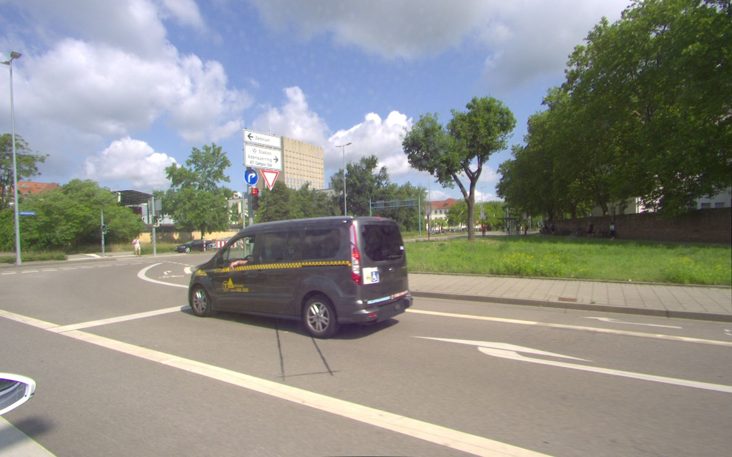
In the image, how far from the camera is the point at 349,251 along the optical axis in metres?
5.42

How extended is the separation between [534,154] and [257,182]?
3500 cm

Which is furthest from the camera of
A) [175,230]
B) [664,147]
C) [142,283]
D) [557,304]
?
[175,230]

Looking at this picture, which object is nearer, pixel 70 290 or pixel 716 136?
pixel 70 290

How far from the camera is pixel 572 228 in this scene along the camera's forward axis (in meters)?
49.9

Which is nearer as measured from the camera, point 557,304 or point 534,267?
point 557,304

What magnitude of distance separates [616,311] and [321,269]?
5874mm

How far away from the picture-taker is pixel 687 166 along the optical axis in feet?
73.7

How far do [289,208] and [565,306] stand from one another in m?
65.5

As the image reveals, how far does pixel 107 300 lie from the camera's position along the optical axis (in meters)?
9.47

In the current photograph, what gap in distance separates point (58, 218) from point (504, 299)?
1874 inches

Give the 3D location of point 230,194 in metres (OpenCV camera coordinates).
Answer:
(-20.46, -5.88, 56.08)

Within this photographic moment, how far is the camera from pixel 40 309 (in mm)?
8180

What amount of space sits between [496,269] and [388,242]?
628 centimetres

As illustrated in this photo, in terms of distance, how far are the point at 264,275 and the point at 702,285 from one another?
10.0 m

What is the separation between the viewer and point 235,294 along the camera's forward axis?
6671 mm

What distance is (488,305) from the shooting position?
26.9ft

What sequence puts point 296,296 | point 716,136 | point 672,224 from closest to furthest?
1. point 296,296
2. point 716,136
3. point 672,224

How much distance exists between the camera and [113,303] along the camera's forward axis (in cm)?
899

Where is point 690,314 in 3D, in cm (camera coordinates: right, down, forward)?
(580, 136, 670)

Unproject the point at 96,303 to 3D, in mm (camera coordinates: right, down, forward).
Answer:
(-6485, 1570, 9001)

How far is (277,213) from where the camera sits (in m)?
69.4

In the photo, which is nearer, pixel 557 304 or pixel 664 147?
pixel 557 304
